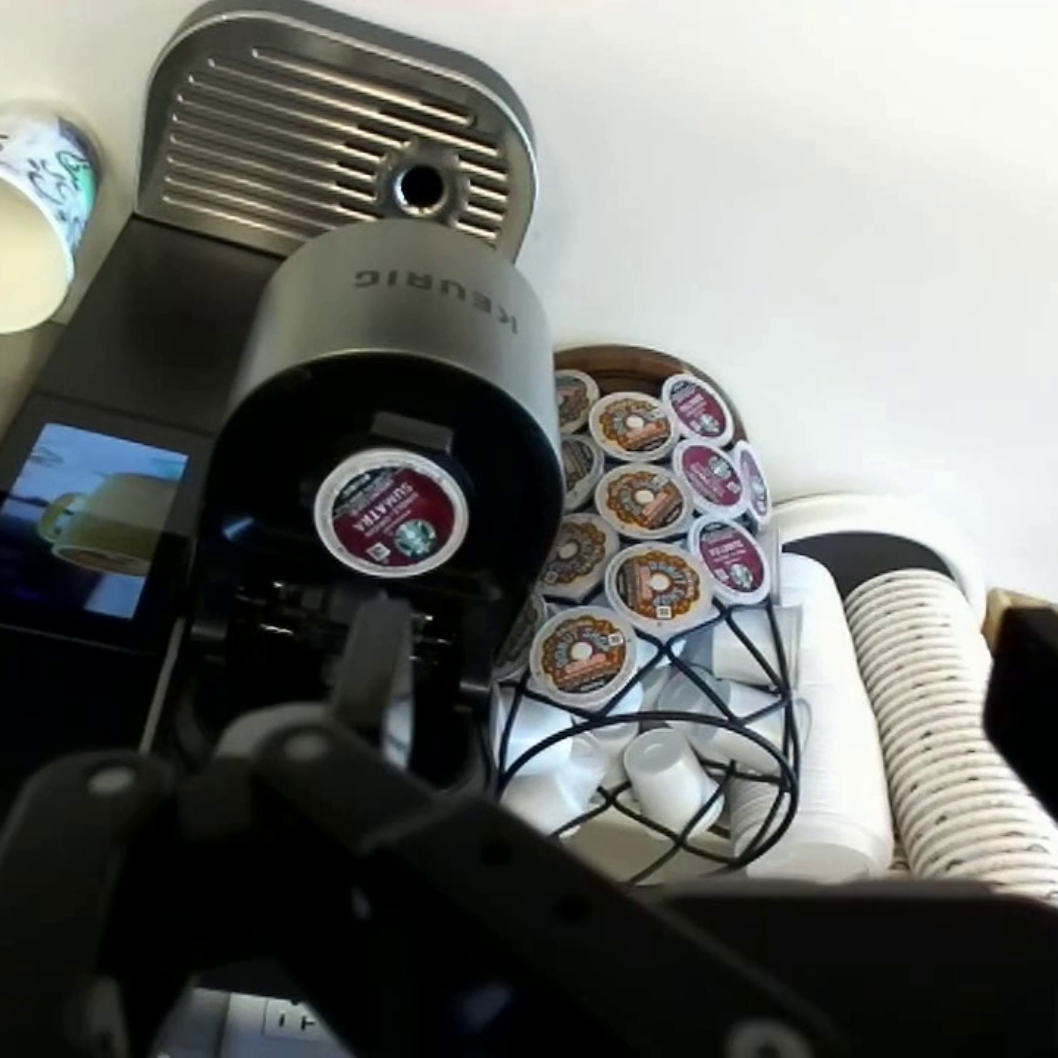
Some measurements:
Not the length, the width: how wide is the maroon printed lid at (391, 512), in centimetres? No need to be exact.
5 cm wide.
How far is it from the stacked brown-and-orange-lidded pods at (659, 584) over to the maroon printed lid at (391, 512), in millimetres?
I get 186 mm.
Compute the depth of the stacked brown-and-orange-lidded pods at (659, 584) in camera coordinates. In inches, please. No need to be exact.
It's about 20 in away.
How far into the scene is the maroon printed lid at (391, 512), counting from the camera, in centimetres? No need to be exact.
Depth: 35 cm.
